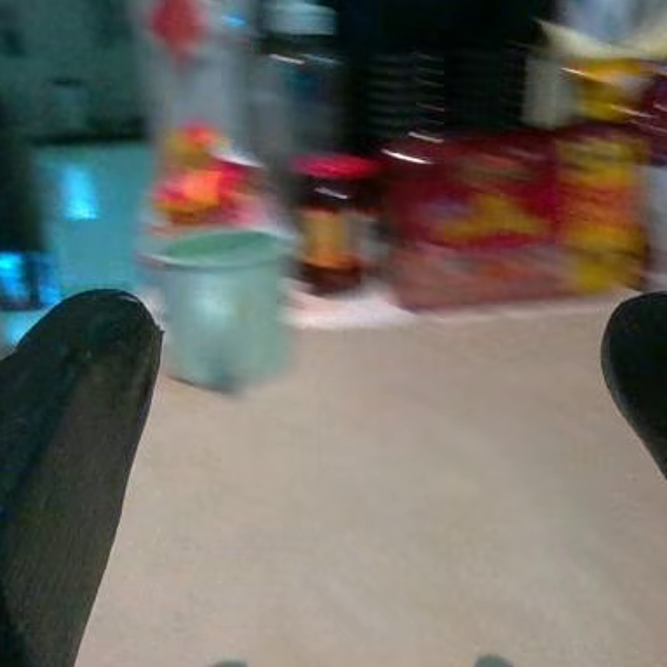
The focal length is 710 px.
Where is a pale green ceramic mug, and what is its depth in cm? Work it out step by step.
Pixel: (218, 276)
Edges: (164, 310), (282, 310)
Size in the image = 282 - 164 = 118 px
True size: about 7.0 cm
Depth = focal length * true size / size in the image = 710 * 7.0 / 118 = 42.1 cm
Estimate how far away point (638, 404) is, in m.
0.094
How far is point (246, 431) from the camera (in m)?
0.370
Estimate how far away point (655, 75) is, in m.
0.527
